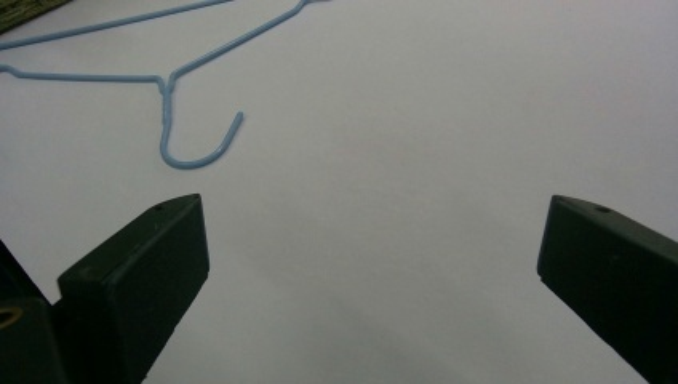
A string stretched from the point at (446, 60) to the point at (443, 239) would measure 155 millimeters.
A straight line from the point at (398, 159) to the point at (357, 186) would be 34 millimeters long.
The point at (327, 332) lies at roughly 171 millimeters from the camera.
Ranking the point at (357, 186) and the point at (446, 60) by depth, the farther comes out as the point at (446, 60).
